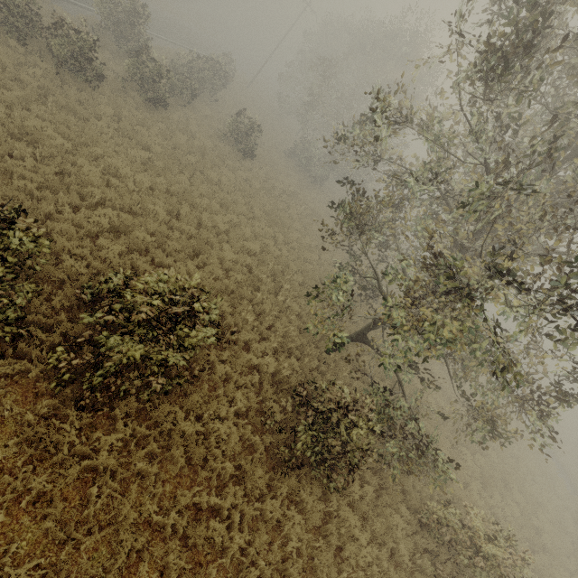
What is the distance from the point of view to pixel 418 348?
5.61 meters

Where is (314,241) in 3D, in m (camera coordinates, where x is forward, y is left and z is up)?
(19.19, -1.71, 3.15)

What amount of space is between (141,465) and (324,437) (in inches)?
158

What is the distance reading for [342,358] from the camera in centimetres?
1291

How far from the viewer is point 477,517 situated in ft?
28.8

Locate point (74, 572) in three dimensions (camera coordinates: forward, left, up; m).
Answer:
(4.43, 3.28, -4.34)

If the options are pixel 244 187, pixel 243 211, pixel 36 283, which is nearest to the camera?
pixel 36 283

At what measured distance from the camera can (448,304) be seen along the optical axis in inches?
227

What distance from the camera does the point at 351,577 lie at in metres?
7.19

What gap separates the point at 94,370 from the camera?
6.32 metres

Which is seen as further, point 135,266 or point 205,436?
point 135,266

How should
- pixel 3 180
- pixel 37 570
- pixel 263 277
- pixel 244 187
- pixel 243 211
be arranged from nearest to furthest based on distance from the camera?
pixel 37 570
pixel 3 180
pixel 263 277
pixel 243 211
pixel 244 187

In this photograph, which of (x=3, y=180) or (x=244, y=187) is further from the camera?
(x=244, y=187)

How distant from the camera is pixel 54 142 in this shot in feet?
31.5

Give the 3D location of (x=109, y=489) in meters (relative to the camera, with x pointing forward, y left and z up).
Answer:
(5.12, 3.17, -3.56)

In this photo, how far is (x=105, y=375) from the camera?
16.0 ft

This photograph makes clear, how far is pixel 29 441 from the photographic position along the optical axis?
515 cm

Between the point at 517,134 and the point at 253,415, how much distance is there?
30.7 ft

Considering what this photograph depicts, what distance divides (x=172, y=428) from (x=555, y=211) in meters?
8.61

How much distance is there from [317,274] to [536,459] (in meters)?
20.0

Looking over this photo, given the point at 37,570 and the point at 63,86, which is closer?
the point at 37,570
